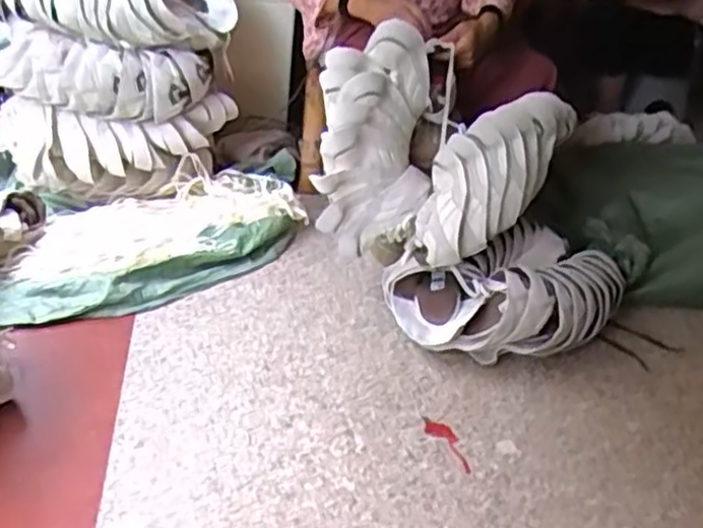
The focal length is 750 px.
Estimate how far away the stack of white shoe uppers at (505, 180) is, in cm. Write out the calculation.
Endpoints: (554, 94), (428, 264)
Real size ~ 39.1 cm
Size in pixels = sqrt((554 - 428)**2 + (264 - 94)**2) = 212 px
Distance = focal length * real size / size in pixels = 750 * 39.1 / 212 = 138.3 cm
